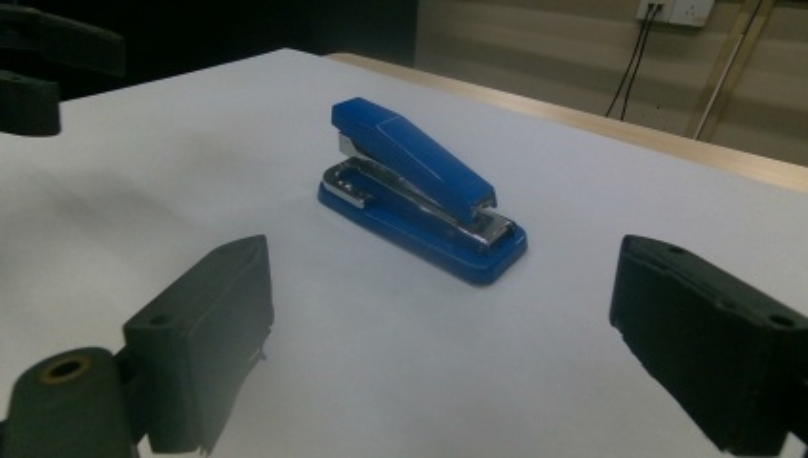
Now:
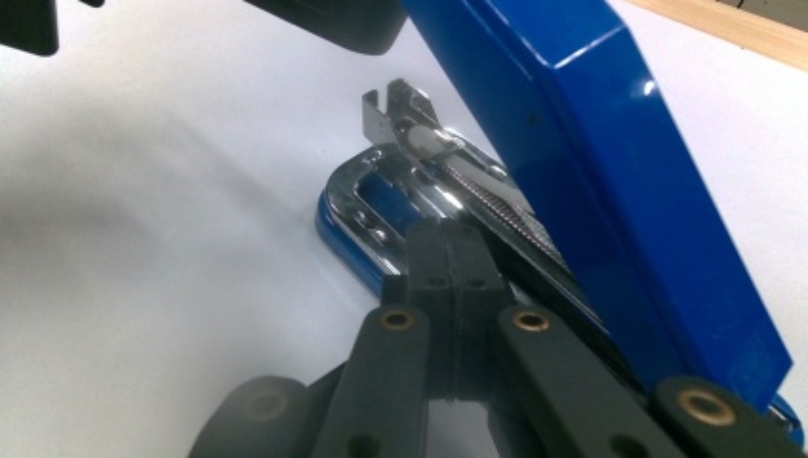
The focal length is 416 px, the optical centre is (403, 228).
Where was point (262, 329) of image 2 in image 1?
[295, 233]
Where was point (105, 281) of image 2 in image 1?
[215, 224]
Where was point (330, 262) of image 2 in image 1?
[326, 211]
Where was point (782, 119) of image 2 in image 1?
[559, 146]
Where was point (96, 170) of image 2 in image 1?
[199, 188]
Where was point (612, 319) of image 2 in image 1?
[434, 183]
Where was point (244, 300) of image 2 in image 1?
[286, 225]
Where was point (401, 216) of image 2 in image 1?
[358, 180]
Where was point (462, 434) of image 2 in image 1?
[389, 256]
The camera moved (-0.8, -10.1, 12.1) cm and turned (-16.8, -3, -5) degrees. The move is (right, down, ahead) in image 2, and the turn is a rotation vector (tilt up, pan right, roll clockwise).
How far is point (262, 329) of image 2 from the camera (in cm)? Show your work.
In image 1: (295, 233)
Lens distortion: small
Without the rotation = (295, 233) rotated by (16.8, 3, 5) degrees = (319, 100)
Disparity in y = 100 − 329 = -229 px
Pixels from centre = 100 − 228 = -128 px
Depth = (focal length × move down − pixels from centre × move ahead) / disparity = (416 × (-10.1) − (-128) × 12.1) / (-229) = (-4201.6 − (-1548.8)) / (-229) = -2652.8 / (-229) = 11.6 cm
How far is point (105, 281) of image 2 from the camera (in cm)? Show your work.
In image 1: (215, 224)
Lens distortion: small
Without the rotation = (215, 224) rotated by (16.8, 3, 5) degrees = (238, 83)
Disparity in y = 83 − 281 = -198 px
Pixels from centre = 83 − 228 = -145 px
Depth = (focal length × move down − pixels from centre × move ahead) / disparity = (416 × (-10.1) − (-145) × 12.1) / (-198) = (-4201.6 − (-1754.5)) / (-198) = -2447.1 / (-198) = 12.4 cm
